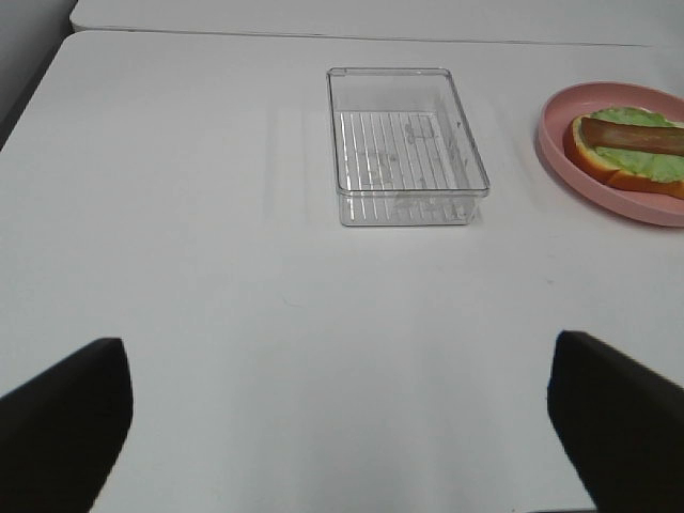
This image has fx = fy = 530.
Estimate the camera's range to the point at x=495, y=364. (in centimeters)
38.9 cm
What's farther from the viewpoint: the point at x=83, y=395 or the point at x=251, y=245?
the point at x=251, y=245
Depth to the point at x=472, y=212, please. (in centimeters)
46.9 cm
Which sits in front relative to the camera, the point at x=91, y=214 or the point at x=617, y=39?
the point at x=91, y=214
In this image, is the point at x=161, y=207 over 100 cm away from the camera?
no
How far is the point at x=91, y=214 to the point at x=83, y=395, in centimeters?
40.4 cm
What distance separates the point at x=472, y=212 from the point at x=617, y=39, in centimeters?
44.1 cm
